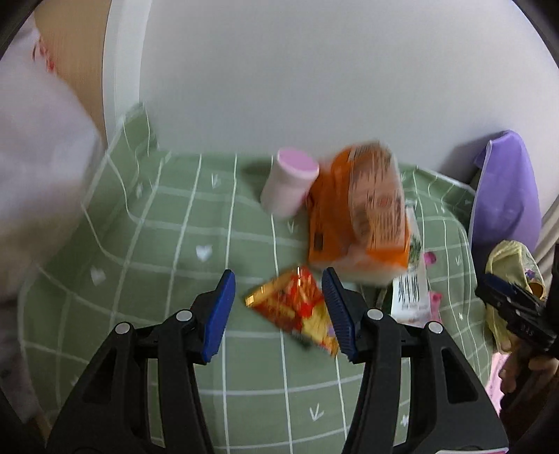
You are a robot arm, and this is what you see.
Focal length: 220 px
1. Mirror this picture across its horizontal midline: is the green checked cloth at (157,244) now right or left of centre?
Left.
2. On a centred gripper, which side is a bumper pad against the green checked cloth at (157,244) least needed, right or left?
Right.
